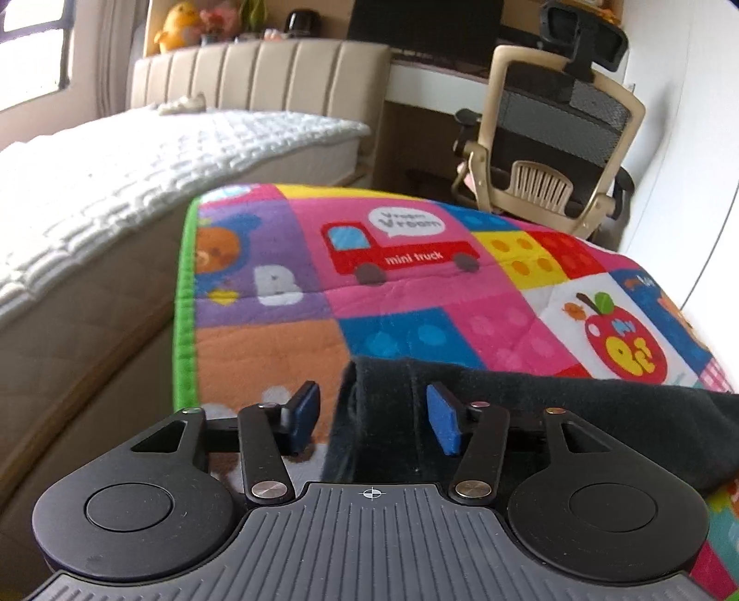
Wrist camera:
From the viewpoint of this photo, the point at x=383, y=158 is 1395 millimetres away.
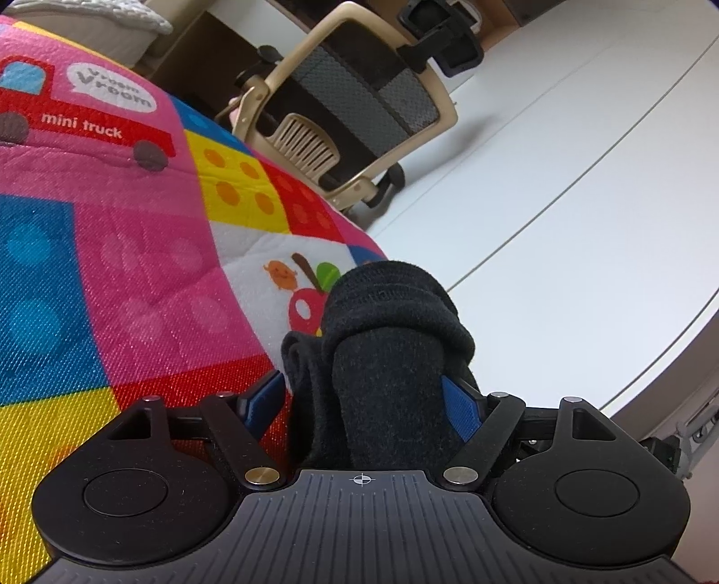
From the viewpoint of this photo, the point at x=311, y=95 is 810 millimetres away.
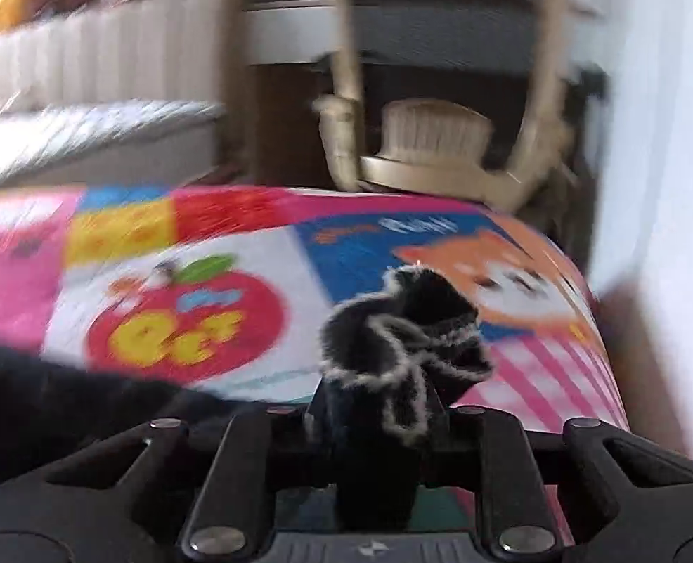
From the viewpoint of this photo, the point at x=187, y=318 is 293 millimetres away.
